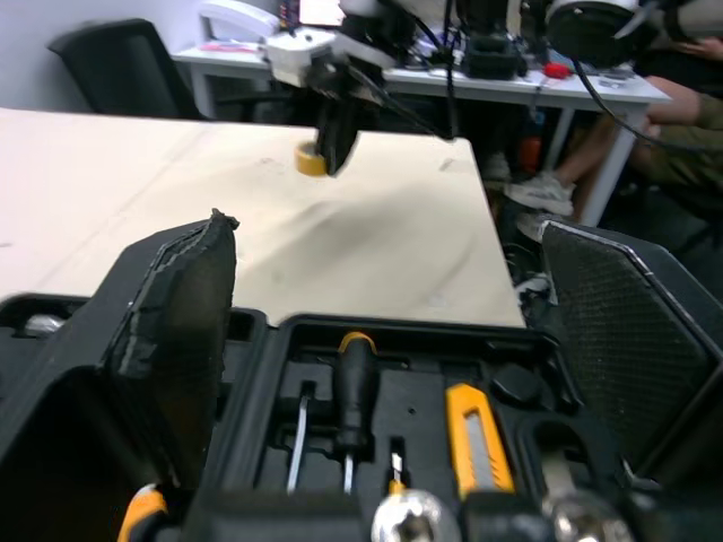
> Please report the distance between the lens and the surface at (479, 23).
350 millimeters or so.
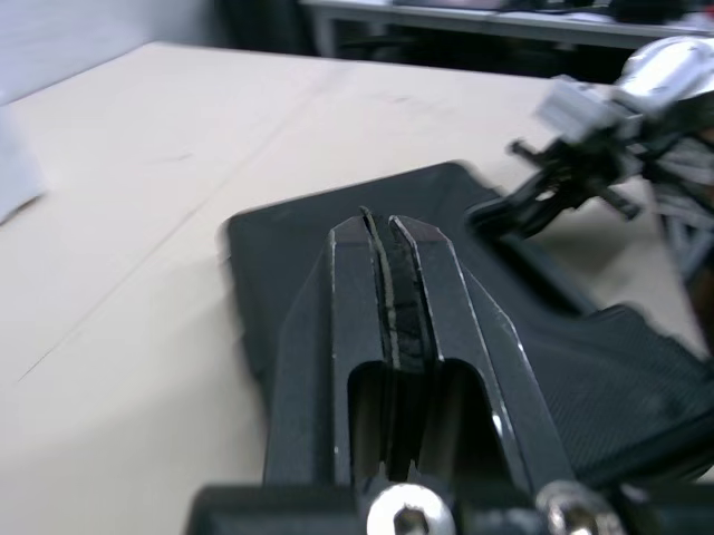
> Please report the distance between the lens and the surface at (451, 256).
73 millimeters or so.
